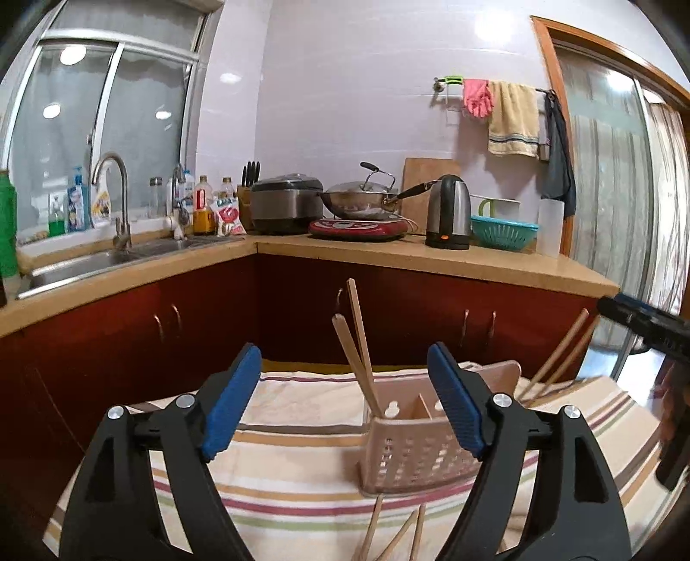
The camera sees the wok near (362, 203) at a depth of 89.2 centimetres.
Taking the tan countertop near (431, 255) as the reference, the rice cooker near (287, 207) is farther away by 29.5 centimetres.
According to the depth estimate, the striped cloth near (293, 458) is 28.7 centimetres from the camera.
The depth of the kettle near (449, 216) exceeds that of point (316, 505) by 51.3 centimetres.
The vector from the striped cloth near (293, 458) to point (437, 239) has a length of 69.1 centimetres.
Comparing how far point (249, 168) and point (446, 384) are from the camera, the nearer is point (446, 384).
